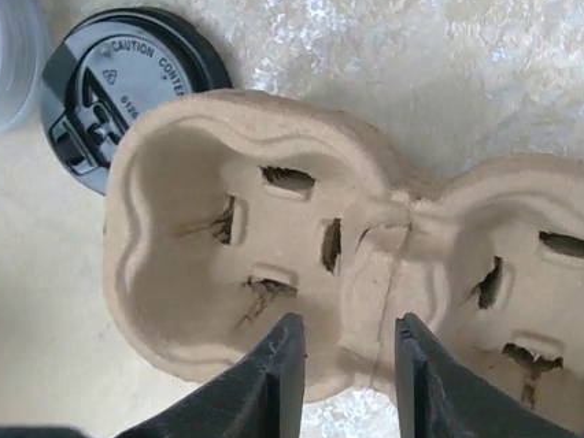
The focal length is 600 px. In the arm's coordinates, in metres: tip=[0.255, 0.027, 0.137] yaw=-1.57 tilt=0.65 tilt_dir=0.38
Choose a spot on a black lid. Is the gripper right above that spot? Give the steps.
Black lid: at (136, 59)
Spot straight below the gripper: (387, 272)
Offset right in the image ≈ -0.128 m
Offset up in the image ≈ 0.068 m
Image right, in the arm's axes = (cos(yaw), sin(yaw)) = (cos(-1.57), sin(-1.57)) = (0.001, -1.000)
Image up, in the arm's axes = (-sin(yaw), cos(yaw)) = (1.000, 0.001)
Move = offset right * image right + offset up * image up = -0.128 * (0.001, -1.000) + 0.068 * (1.000, 0.001) = (0.068, 0.128) m
Target = tip + move = (0.255, 0.027) + (0.068, 0.128) = (0.323, 0.155) m
Length of the move = sqrt(0.068^2 + 0.128^2) = 0.145 m
Lined up (within 0.02 m)? 0.145 >= 0.02, so no
